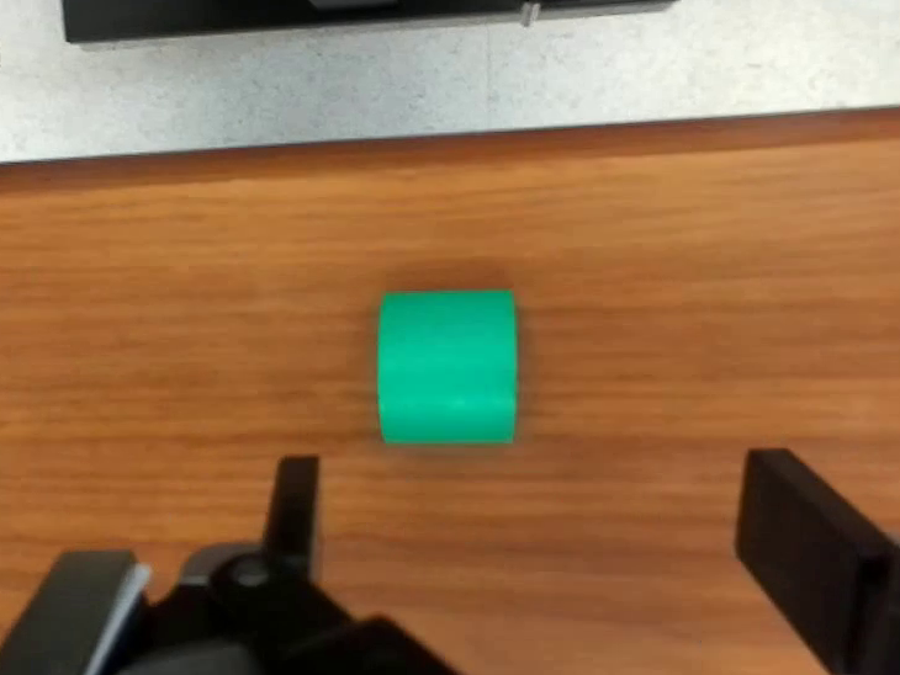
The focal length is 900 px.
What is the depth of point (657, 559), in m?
0.217
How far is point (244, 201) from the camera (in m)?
0.209
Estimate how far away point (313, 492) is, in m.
0.143
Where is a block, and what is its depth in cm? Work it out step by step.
Position in the image: (446, 367)
Edges: (448, 290), (448, 444)
Size in pixels = 444 - 290 = 154 px
Real size ≈ 3.4 cm
Depth = focal length × real size / size in pixels = 900 × 3.4 / 154 = 19.9 cm
